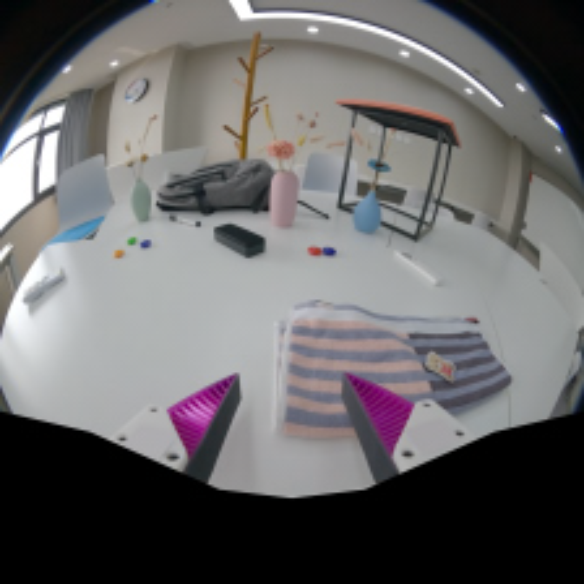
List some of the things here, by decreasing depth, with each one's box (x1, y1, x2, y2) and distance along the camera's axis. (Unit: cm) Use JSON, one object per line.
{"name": "wooden coat rack", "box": [224, 31, 274, 159], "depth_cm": 91.8}
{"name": "gray backpack", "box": [156, 159, 274, 214], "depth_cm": 65.8}
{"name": "blue vase", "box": [355, 190, 381, 235], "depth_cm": 61.3}
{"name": "green vase", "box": [130, 177, 151, 222], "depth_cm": 55.8}
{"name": "pink vase", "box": [269, 172, 300, 227], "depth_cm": 54.8}
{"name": "pink flower", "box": [269, 141, 295, 159], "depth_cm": 46.9}
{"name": "striped folded cloth", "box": [276, 300, 511, 438], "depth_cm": 27.2}

